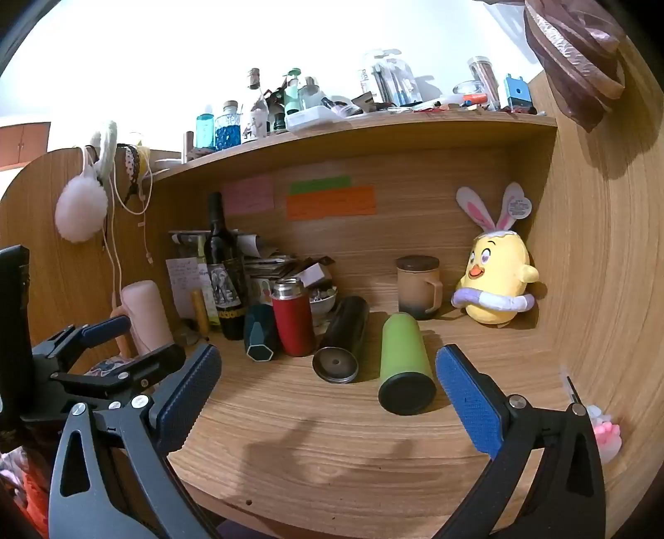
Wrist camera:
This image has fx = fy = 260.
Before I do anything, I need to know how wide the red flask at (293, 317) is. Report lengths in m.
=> 0.060 m
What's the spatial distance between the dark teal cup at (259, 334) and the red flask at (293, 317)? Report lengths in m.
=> 0.065 m
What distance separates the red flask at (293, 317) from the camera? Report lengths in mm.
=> 398 mm
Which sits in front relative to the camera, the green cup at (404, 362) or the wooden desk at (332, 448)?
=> The wooden desk
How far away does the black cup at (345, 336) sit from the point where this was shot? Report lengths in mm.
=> 360 mm
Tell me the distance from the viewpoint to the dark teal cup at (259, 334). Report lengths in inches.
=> 15.9 in
